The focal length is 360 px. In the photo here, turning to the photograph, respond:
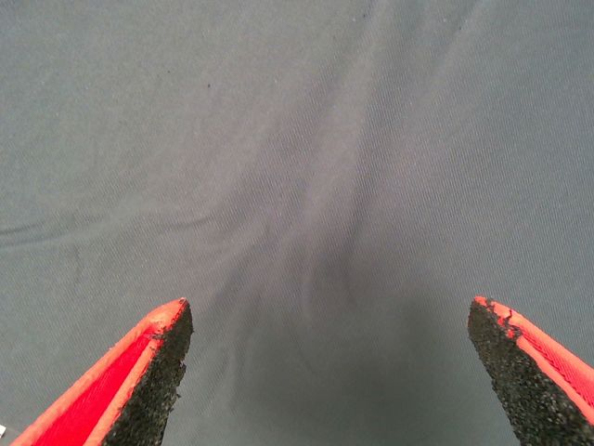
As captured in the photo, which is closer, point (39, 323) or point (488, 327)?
point (488, 327)

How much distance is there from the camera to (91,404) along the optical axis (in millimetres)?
61

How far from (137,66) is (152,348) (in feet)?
0.42

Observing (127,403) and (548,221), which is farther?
(548,221)

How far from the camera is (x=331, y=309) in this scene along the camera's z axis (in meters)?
0.17

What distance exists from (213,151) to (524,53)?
14.9cm

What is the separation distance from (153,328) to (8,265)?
0.13m

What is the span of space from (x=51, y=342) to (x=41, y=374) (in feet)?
0.06

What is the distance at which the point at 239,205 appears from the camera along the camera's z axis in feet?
0.53

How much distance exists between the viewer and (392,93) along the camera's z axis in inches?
6.33

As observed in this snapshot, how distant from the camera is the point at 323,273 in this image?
17.1 centimetres

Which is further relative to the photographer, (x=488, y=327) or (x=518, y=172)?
(x=518, y=172)

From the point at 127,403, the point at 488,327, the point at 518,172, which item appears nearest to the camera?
the point at 127,403

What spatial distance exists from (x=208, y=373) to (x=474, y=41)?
0.20 m

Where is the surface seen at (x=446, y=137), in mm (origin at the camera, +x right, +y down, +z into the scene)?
(68, -43, 166)

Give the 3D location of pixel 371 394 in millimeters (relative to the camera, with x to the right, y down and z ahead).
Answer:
(37, 84, 182)

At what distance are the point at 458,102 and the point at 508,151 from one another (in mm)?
34

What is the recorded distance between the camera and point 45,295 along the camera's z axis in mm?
162

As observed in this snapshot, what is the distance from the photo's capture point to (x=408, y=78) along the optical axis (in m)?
0.16

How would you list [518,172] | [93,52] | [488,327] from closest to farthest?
[488,327] → [93,52] → [518,172]

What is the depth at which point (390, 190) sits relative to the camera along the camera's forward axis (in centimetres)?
16.7

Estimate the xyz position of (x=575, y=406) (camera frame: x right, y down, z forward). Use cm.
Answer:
(4.9, 3.1, 6.3)

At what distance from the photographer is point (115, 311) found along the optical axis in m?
0.17
